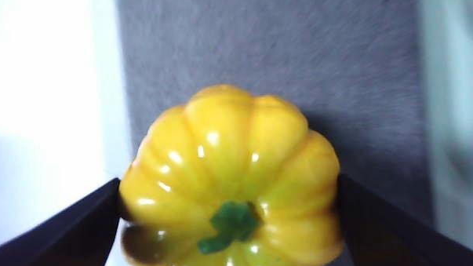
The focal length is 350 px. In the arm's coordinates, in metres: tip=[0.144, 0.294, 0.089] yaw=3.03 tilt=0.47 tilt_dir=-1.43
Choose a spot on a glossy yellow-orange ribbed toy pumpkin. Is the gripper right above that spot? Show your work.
Glossy yellow-orange ribbed toy pumpkin: pixel (234, 218)
Spot straight below the gripper: (231, 188)
Offset right in the image: about 0.003 m
Offset up in the image: about -0.007 m
Image right, in the arm's axes = (cos(yaw), sin(yaw)) = (cos(3.03), sin(3.03)) = (-0.994, 0.111)
Image up, in the arm's axes = (-sin(yaw), cos(yaw)) = (-0.111, -0.994)
Move = offset right * image right + offset up * image up = 0.003 * (-0.994, 0.111) + (-0.007) * (-0.111, -0.994) = (-0.002, 0.007) m
Target = tip + move = (0.144, 0.294) + (-0.002, 0.007) = (0.142, 0.301) m
Length of the move = sqrt((-0.002)^2 + 0.007^2) = 0.007 m
Lined up (within 0.02 m)? 0.007 < 0.02, so yes
